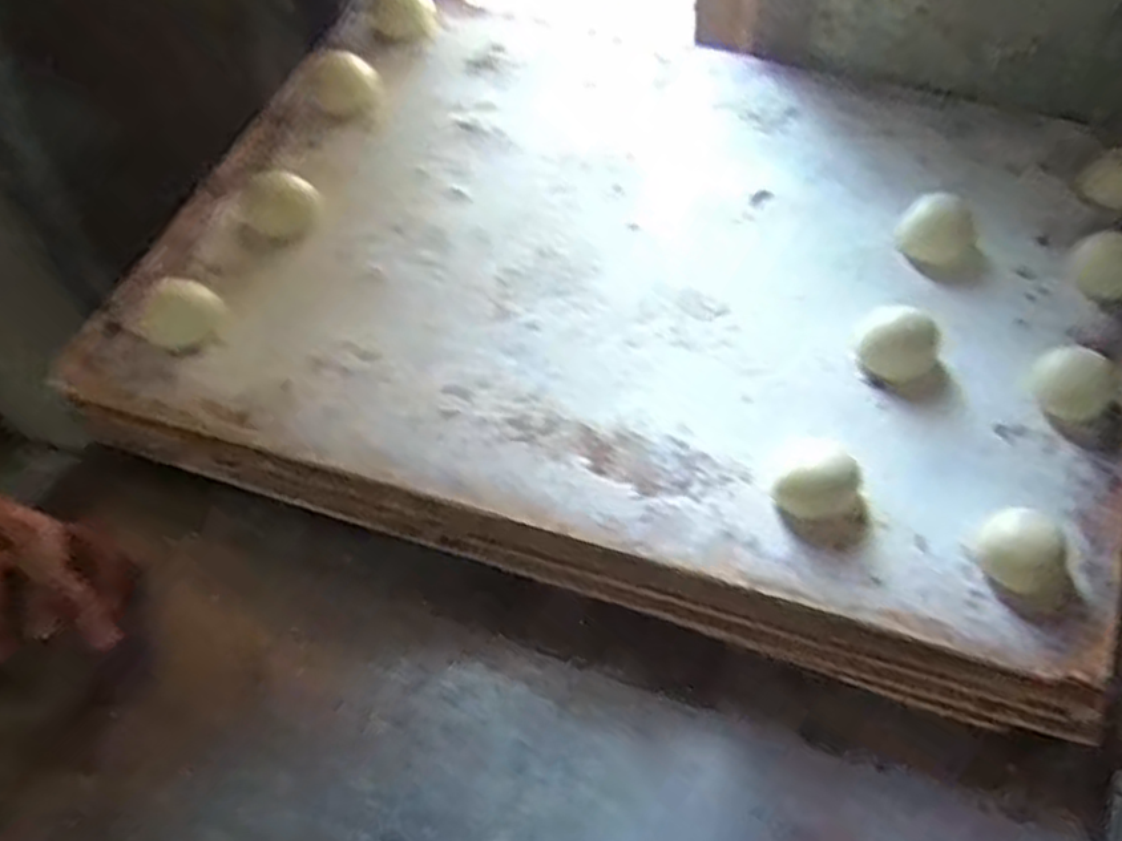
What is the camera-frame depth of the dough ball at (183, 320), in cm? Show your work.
Edges: (138, 315), (228, 315)
Actual span across the view ≈ 5.4 cm
Apparent span = 228 − 138 = 90 px
Focal length ≈ 960 px
Distance from the camera = focal length × actual span / apparent span = 960 × 5.4 / 90 = 57.6 cm
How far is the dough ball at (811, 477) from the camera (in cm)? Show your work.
Edges: (771, 483), (862, 483)
Actual span across the view ≈ 4.7 cm
Apparent span = 862 − 771 = 91 px
Distance from the camera = focal length × actual span / apparent span = 960 × 4.7 / 91 = 49.6 cm
